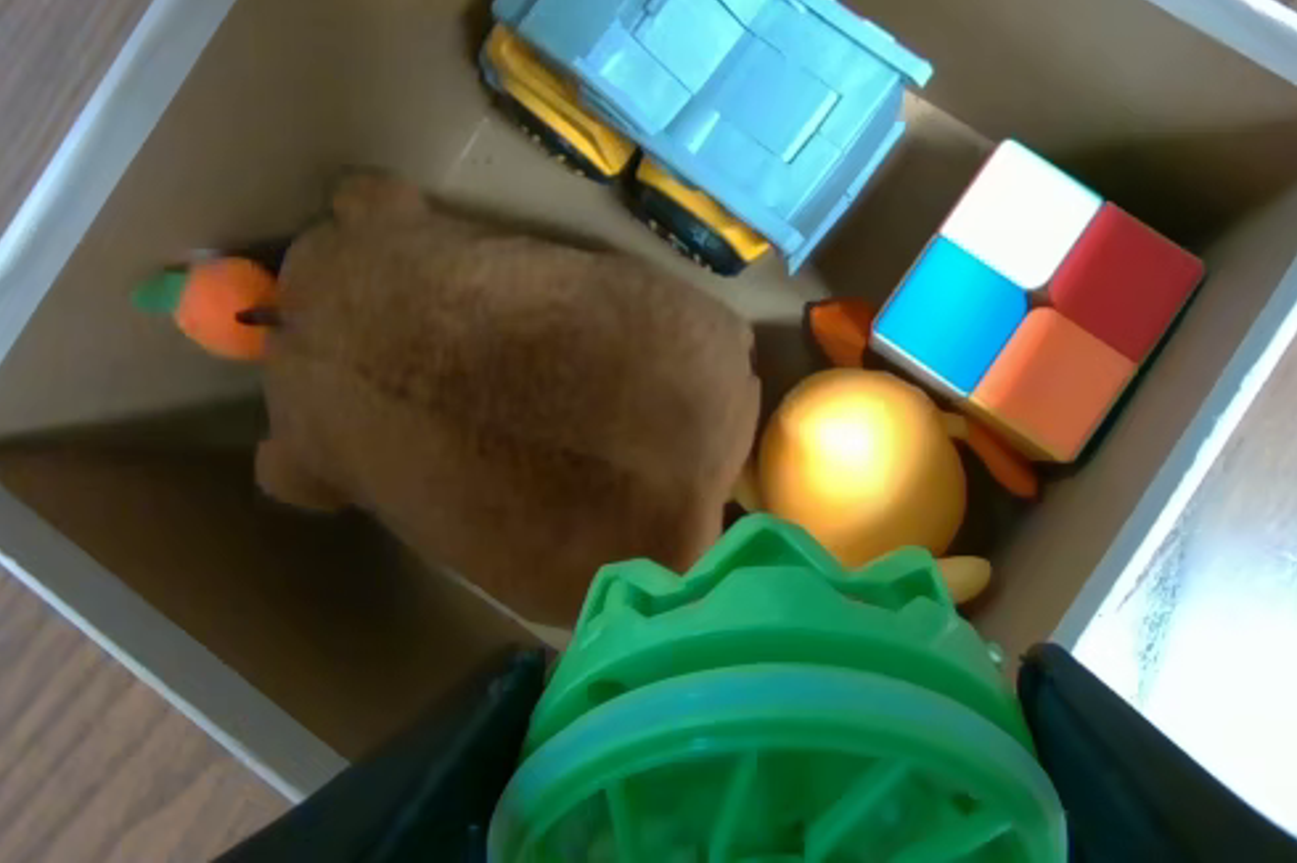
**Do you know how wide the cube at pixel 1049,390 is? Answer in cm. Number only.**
2.3

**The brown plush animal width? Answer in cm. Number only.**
6.4

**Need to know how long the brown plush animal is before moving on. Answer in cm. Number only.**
9.7

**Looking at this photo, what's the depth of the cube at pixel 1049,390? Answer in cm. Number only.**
16.9

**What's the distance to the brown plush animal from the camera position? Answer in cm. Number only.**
15.1

